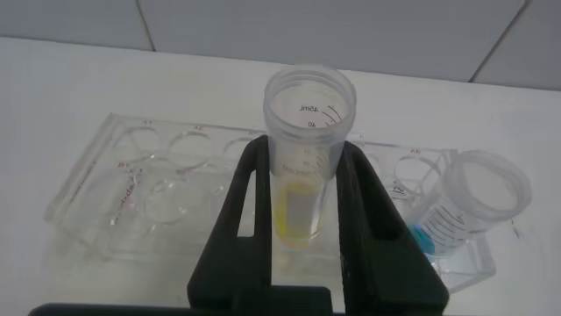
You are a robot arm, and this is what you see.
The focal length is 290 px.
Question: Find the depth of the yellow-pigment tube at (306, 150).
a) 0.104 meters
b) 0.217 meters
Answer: a

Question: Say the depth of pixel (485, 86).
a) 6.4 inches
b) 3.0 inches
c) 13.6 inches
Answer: c

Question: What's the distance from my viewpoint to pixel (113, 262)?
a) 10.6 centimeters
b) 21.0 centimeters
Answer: b

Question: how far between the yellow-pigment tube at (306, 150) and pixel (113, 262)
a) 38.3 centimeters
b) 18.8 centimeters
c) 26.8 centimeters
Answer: b

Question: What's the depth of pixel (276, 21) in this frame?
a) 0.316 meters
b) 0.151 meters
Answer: a

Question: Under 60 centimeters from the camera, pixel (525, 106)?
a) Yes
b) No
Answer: a

